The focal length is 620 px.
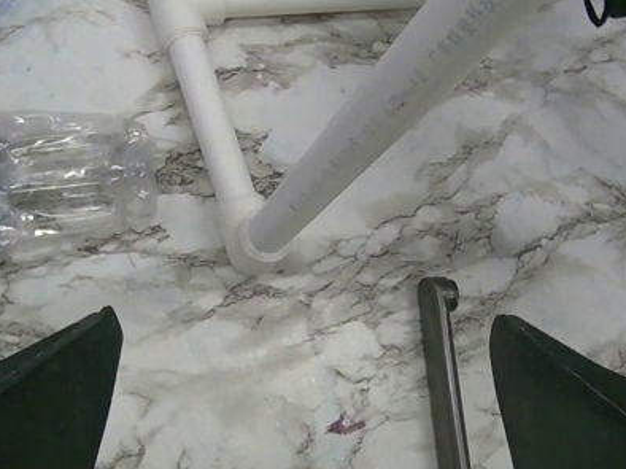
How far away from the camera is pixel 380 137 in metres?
0.234

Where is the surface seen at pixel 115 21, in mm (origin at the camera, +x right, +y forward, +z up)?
(-139, 443, 149)

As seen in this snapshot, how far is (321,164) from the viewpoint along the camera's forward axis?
0.266 metres

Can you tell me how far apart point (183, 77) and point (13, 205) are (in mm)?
135

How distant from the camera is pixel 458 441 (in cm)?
40.1

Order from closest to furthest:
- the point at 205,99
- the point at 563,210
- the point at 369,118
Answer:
the point at 369,118 < the point at 205,99 < the point at 563,210

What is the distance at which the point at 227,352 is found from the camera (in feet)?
1.293

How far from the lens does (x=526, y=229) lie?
1.657 ft

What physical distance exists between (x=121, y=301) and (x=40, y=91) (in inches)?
5.83

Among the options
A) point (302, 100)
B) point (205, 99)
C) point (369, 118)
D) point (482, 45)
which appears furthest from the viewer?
point (302, 100)

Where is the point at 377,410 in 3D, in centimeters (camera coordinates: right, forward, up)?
(4.3, 41.4, -11.8)

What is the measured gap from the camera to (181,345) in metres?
0.386

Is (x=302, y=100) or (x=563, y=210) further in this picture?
(x=563, y=210)

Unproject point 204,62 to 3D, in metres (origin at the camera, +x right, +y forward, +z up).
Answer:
(-0.073, 0.423, 0.115)

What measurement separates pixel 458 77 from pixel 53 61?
0.317 meters

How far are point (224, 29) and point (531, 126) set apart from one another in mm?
274

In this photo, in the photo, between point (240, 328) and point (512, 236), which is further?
point (512, 236)

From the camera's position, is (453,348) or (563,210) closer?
(453,348)

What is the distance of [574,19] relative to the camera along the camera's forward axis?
1.998 ft

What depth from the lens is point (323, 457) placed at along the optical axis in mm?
393

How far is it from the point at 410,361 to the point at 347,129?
0.782 ft

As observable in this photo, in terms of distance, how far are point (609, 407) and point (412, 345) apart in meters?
0.356

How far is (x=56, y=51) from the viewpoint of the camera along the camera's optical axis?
421 millimetres
